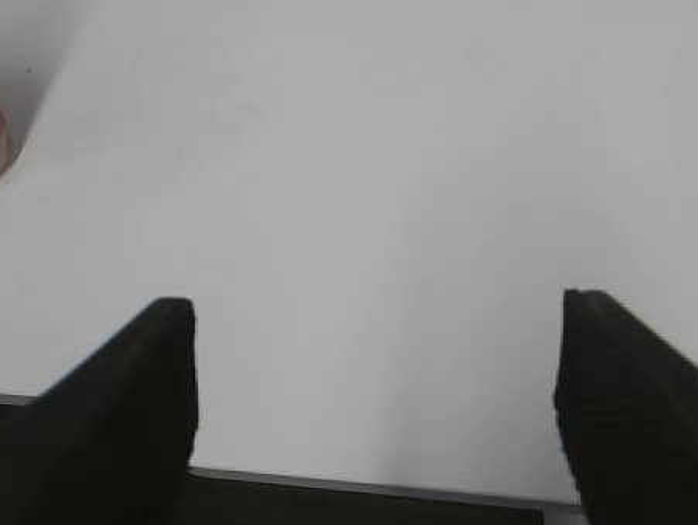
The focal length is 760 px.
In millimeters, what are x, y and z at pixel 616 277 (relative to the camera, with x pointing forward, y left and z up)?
(382, -136, -8)

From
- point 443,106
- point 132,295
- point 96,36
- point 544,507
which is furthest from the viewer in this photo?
point 96,36

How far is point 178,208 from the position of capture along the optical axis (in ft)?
1.381

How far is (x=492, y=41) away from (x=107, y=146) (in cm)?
24.3

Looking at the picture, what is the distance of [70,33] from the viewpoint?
494 mm

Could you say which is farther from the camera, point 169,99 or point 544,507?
point 169,99

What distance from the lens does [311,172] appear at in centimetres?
42.6

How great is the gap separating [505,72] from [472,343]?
179 millimetres

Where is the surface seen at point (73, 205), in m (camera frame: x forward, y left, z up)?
(0.427, 0.151, 0.032)

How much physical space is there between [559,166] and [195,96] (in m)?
0.220

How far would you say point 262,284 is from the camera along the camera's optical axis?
39.4 centimetres

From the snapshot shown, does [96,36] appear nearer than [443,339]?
No

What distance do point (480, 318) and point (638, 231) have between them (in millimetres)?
99

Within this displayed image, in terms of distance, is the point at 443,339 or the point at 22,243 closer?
the point at 443,339

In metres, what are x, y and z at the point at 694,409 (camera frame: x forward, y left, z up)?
(0.084, -0.038, -0.016)

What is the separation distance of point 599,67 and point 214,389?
29.1cm

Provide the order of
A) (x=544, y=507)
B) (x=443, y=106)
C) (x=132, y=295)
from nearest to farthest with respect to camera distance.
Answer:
1. (x=544, y=507)
2. (x=132, y=295)
3. (x=443, y=106)

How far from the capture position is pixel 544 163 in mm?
418

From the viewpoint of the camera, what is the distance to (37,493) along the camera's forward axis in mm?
73

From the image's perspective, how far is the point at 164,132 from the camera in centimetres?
44.8

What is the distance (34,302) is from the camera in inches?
15.70

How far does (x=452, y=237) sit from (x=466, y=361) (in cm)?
6.9

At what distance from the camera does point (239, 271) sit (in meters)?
0.399
